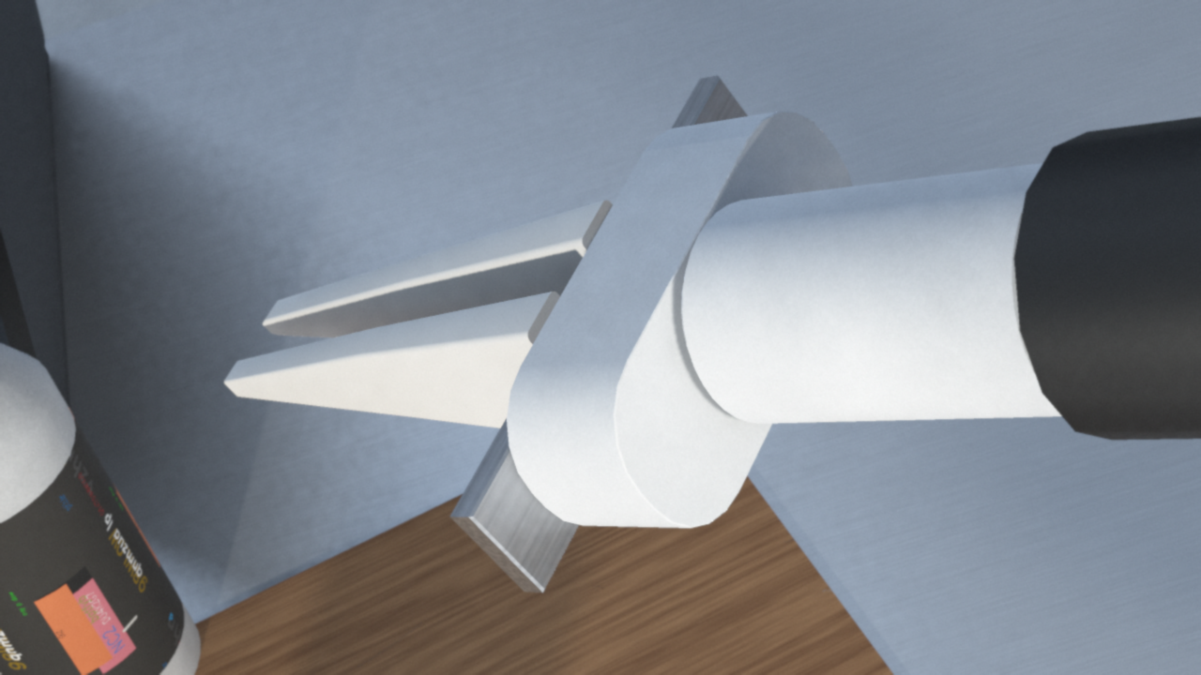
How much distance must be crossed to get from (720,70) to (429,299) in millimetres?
468

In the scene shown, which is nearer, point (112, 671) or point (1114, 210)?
point (1114, 210)

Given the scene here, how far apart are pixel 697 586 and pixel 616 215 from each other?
29.9 centimetres

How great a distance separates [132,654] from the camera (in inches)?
26.38

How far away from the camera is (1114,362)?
305 mm

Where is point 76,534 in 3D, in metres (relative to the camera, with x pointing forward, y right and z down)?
(0.638, -0.163, 0.061)

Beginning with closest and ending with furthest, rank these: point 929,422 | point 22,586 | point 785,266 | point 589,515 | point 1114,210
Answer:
1. point 1114,210
2. point 785,266
3. point 589,515
4. point 22,586
5. point 929,422

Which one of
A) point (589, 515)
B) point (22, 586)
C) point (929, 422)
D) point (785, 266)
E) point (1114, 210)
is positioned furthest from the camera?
point (929, 422)

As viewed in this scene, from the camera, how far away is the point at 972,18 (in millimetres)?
874

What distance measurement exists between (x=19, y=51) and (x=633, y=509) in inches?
24.07

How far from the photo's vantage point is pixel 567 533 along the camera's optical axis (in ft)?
1.264

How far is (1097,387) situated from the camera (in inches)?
12.19

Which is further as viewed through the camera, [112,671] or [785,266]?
[112,671]

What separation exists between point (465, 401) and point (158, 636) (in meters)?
0.292

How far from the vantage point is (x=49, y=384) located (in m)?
0.631

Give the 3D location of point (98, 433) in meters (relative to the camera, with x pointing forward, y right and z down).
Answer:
(0.813, -0.199, 0.038)

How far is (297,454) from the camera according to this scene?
2.539 ft

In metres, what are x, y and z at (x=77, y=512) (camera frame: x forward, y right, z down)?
(0.637, -0.162, 0.054)

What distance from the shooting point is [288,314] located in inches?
18.95

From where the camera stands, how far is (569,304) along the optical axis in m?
0.383

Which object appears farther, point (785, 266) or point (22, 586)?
point (22, 586)

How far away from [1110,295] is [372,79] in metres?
0.689

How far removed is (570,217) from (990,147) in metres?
0.430
